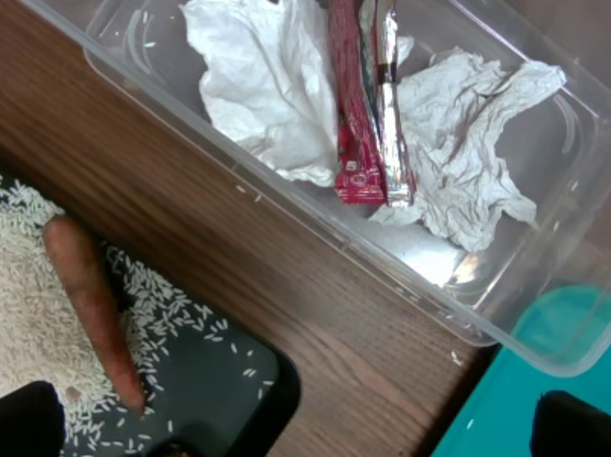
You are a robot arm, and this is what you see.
required vertical gripper shift to the red wrapper, wrist frame	0.015 m up
gap fingertips the carrot	0.217 m
the red wrapper lateral displacement from the gripper axis	0.029 m to the right
